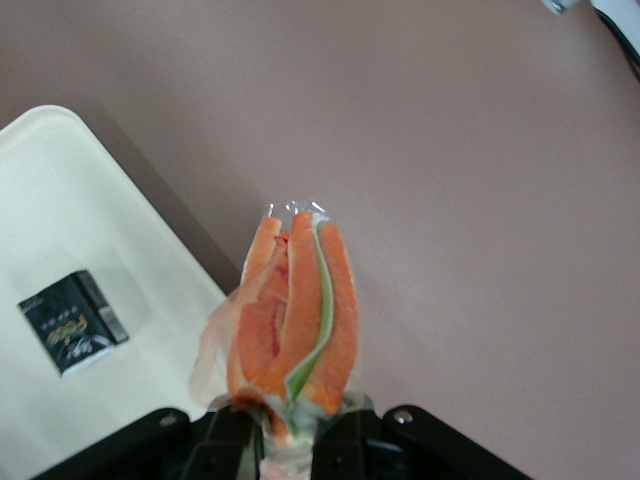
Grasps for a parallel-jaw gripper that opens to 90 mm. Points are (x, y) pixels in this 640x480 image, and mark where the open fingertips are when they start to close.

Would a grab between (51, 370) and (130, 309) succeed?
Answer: Yes

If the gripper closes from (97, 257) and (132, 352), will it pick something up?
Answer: No

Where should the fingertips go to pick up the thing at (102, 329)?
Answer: [[57, 275], [124, 351]]

